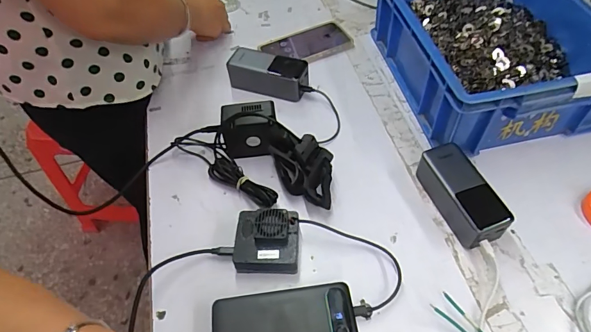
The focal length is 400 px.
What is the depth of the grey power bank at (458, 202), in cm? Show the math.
Opposite edges: (431, 148), (494, 240)
Actual size across the view ≈ 14.5 cm
Size in pixels = √((494 − 431)² + (240 − 148)²) = 112 px
Depth = focal length × actual size / size in pixels = 400 × 14.5 / 112 = 51.8 cm
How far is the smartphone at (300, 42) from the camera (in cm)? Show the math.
Opposite edges: (262, 51), (339, 25)
Actual size across the view ≈ 15.4 cm
Size in pixels = √((339 − 262)² + (51 − 25)²) = 81 px
Depth = focal length × actual size / size in pixels = 400 × 15.4 / 81 = 76.0 cm
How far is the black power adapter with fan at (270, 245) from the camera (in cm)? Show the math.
Opposite edges: (232, 248), (299, 248)
Actual size across the view ≈ 8.3 cm
Size in pixels = 299 − 232 = 67 px
Depth = focal length × actual size / size in pixels = 400 × 8.3 / 67 = 49.6 cm
